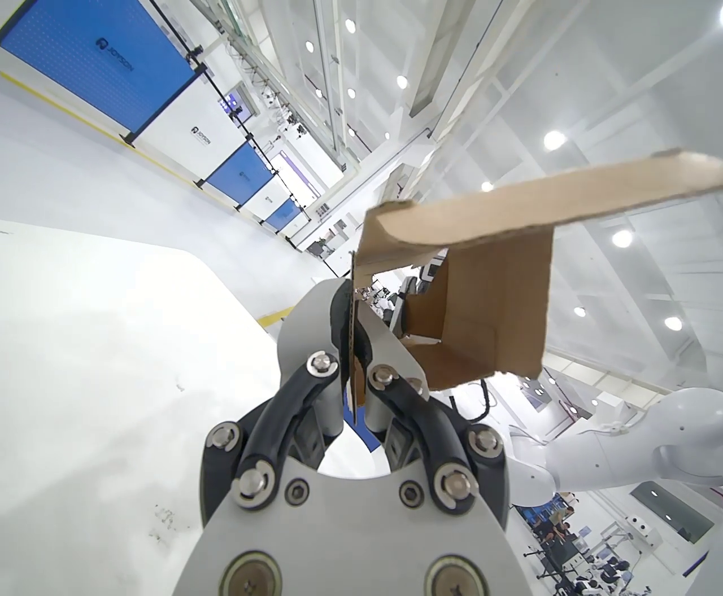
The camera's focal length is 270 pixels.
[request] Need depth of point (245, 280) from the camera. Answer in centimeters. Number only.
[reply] 310.1
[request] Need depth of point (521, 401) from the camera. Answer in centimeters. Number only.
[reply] 663.2
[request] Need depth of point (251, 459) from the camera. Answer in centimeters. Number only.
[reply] 6.4
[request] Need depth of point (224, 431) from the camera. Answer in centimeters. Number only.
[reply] 7.4
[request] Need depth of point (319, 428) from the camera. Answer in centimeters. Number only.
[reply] 8.9
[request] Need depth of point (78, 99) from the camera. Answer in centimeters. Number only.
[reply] 207.5
